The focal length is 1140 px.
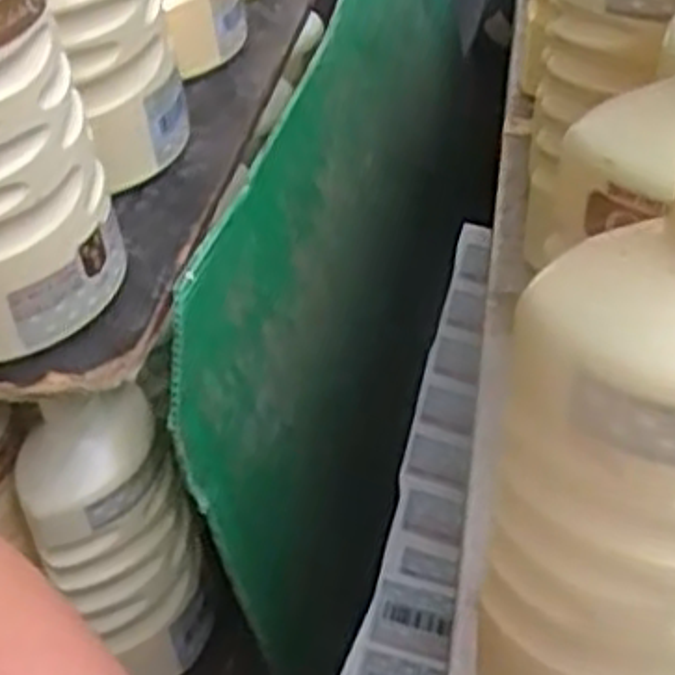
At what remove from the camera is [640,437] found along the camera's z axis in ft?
0.885

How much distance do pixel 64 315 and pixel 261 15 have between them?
289mm

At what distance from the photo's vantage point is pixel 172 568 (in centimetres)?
63.9

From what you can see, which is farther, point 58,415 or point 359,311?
point 359,311

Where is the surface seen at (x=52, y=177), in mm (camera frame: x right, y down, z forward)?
(-117, -66, 466)

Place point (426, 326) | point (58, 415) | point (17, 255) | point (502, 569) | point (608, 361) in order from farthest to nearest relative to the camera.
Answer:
point (426, 326), point (58, 415), point (17, 255), point (502, 569), point (608, 361)

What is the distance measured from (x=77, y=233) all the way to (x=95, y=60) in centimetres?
10.7

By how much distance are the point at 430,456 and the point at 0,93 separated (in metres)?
0.355

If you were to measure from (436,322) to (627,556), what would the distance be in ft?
1.485

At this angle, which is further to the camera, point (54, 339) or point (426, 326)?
point (426, 326)

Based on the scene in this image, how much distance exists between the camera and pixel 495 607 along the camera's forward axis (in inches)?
13.60

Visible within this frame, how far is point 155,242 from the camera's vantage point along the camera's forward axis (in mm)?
559

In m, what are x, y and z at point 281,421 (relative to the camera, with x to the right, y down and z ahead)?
(-0.031, 0.046, 0.635)

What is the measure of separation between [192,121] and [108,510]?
0.718 feet

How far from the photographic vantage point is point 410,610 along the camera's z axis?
601mm

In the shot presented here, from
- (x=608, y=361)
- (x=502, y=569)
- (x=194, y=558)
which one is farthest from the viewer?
(x=194, y=558)

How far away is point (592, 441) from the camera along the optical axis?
0.280m

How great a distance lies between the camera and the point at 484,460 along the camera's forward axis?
47.8cm

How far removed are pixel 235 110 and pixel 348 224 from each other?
0.105 meters

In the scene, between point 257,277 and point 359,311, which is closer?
point 257,277

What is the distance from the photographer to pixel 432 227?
76.4 centimetres

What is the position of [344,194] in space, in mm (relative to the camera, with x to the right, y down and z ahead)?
(5, -88, 699)

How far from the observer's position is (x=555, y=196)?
0.506 metres
